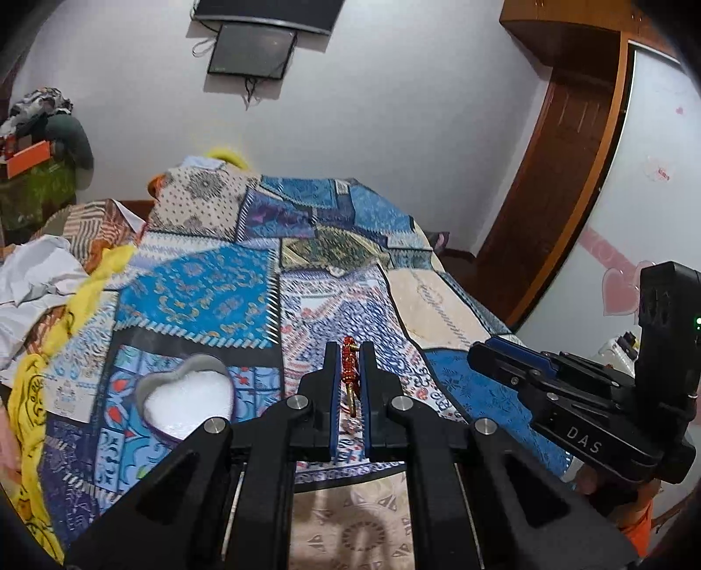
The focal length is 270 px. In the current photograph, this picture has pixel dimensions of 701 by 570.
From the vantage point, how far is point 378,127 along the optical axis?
138.8 centimetres

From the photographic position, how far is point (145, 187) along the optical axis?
1.133m

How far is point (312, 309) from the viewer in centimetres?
36.4

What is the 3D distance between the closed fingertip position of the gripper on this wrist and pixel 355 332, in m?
0.164

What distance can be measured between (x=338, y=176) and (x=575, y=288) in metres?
1.414

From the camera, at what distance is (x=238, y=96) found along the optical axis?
1.045 m

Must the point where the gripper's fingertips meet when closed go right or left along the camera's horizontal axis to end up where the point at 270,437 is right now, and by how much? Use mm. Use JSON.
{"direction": "left", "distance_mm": 22}

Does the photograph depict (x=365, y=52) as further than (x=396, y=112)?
No

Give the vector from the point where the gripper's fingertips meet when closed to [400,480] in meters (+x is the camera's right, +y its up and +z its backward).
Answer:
(0.036, -0.110, -0.026)

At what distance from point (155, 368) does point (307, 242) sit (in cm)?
38.3

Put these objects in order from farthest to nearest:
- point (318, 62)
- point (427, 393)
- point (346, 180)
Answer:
1. point (318, 62)
2. point (346, 180)
3. point (427, 393)

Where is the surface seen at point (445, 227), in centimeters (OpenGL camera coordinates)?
(75.1, 44.1, -204.0)

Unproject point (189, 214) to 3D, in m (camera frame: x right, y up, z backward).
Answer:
(-0.368, 0.155, -0.519)

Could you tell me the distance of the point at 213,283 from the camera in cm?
34.3

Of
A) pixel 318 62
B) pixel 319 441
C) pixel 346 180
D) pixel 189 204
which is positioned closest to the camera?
pixel 319 441

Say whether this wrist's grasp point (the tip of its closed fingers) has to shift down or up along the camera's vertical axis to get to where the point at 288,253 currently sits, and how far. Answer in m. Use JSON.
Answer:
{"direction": "up", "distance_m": 0.091}

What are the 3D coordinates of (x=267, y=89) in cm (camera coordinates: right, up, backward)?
(-43.4, 99.3, -107.2)

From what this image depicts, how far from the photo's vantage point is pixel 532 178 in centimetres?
160.6

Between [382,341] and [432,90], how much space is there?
1.661 metres

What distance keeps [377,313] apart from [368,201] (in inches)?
23.51

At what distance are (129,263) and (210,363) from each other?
37.8 cm

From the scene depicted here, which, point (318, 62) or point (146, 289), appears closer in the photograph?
point (146, 289)

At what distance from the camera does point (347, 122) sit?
1.325 metres

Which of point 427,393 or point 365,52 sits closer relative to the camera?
point 427,393

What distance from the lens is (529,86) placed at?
4.464 feet

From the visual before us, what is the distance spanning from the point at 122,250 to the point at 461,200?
6.816 ft

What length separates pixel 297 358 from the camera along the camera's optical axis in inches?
11.32
